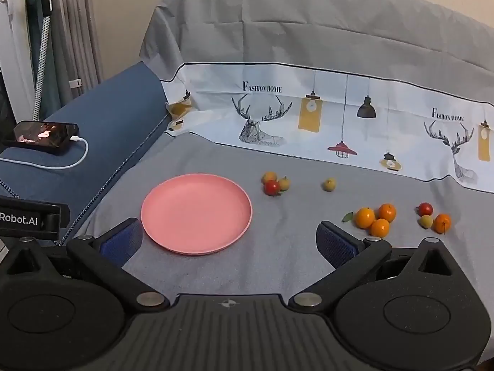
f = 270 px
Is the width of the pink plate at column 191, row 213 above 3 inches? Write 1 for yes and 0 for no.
1
